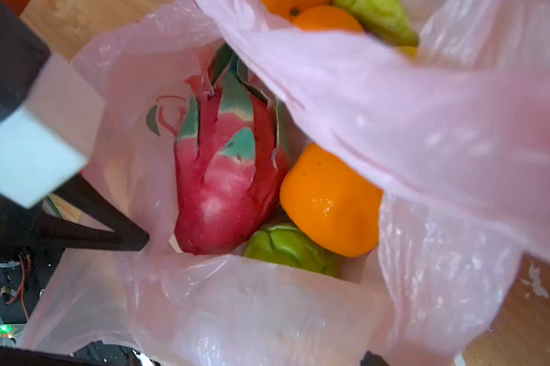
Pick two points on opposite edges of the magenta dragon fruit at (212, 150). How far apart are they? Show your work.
Physical span ≈ 7.3 cm
Edge pixels: (174, 151), (281, 150)
Apparent span = √((281 - 174)² + (151 - 150)²) = 107 px
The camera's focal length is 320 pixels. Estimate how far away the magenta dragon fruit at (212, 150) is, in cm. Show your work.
Distance from the camera = focal length × physical span / apparent span = 320 × 7.3 / 107 = 21.8 cm
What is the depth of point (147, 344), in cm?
17.9
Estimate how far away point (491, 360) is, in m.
0.200
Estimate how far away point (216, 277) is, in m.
0.183
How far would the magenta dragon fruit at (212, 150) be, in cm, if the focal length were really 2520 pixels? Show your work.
Distance from the camera = focal length × physical span / apparent span = 2520 × 7.3 / 107 = 171.9 cm
